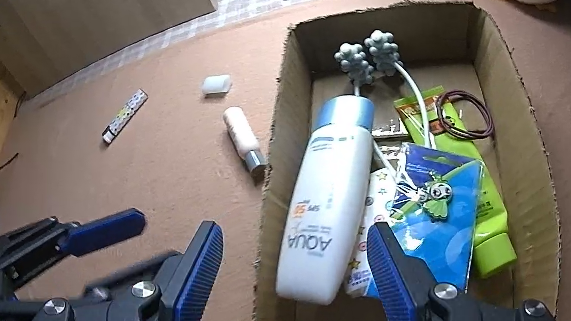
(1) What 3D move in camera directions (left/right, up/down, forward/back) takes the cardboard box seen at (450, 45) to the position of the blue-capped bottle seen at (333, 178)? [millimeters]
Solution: Left: 115 mm; down: 108 mm; back: 59 mm
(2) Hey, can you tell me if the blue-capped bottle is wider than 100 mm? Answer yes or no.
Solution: No
